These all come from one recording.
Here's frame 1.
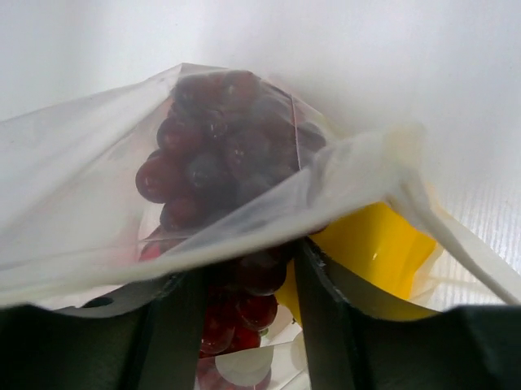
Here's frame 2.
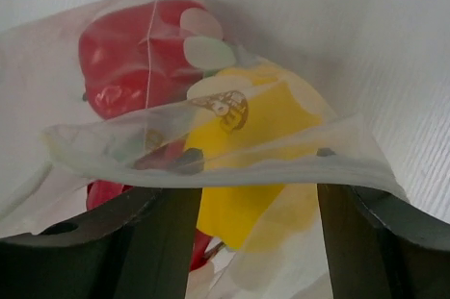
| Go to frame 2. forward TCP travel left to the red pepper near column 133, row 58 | 0.090 meters |
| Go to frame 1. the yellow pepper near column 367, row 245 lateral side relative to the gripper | right |
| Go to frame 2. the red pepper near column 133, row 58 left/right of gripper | left |
